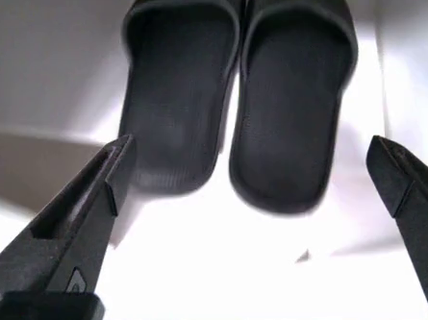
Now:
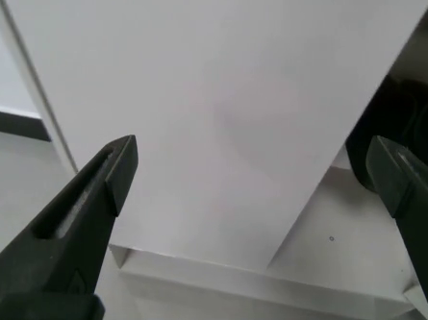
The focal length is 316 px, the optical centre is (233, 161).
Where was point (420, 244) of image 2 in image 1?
on the gripper
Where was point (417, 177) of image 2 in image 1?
on the gripper
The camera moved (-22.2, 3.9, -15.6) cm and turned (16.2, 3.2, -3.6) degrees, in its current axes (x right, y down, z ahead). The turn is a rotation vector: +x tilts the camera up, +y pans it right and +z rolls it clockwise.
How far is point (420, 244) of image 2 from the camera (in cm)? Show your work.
In image 1: it moves with the camera, so can't triangulate
Depth by eye ≈ 9.4 cm
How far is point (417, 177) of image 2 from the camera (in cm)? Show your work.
In image 1: it moves with the camera, so can't triangulate
Depth by eye ≈ 9.8 cm
